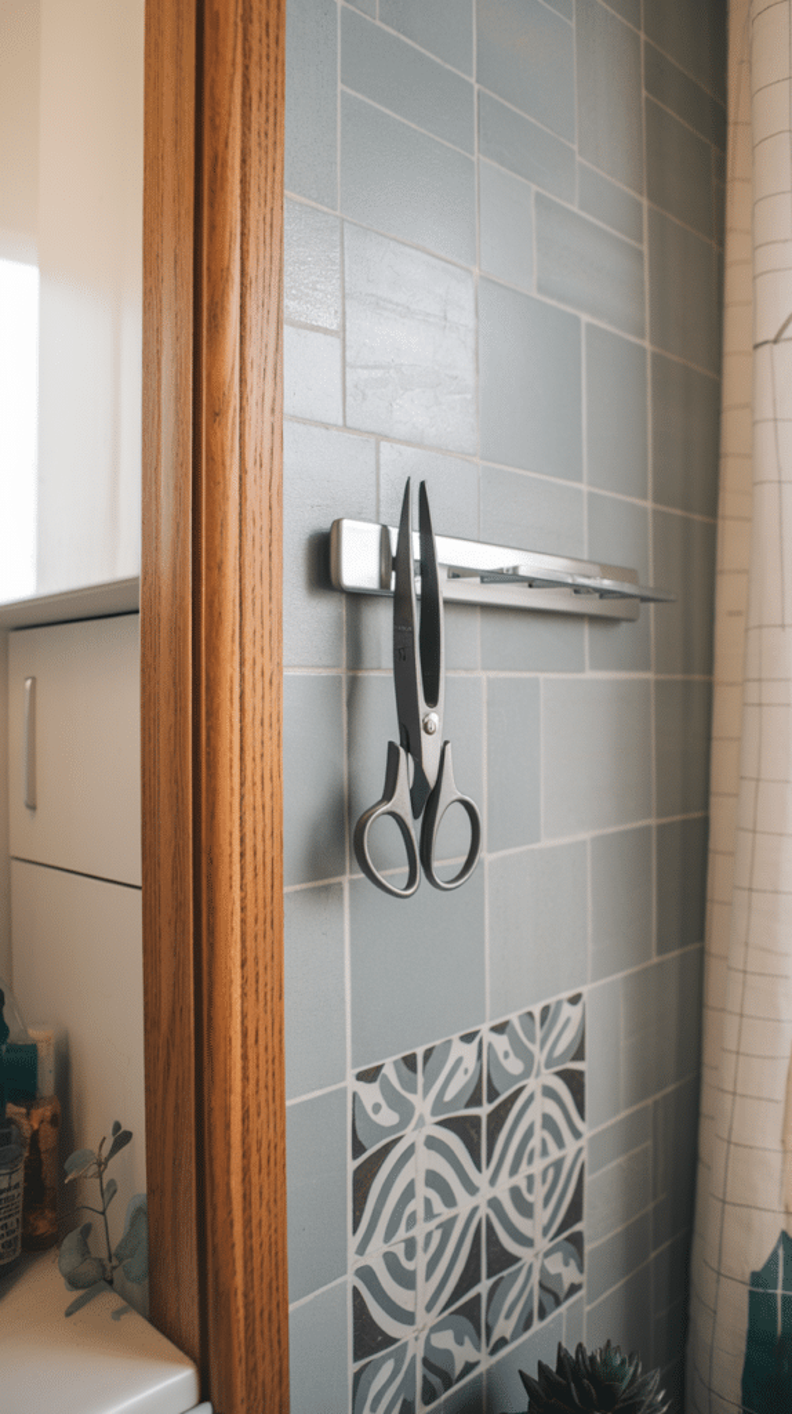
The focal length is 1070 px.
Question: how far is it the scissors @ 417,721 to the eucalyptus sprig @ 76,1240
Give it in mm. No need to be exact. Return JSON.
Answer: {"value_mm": 331}

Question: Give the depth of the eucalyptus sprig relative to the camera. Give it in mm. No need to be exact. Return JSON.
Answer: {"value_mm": 568}

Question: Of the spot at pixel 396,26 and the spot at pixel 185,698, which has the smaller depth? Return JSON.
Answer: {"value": "spot at pixel 185,698"}

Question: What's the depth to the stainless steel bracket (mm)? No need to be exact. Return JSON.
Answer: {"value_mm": 597}

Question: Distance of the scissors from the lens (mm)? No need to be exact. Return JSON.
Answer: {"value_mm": 530}

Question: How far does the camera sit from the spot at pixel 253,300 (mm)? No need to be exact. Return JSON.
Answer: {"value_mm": 506}

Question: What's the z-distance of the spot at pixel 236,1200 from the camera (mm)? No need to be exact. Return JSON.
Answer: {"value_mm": 497}

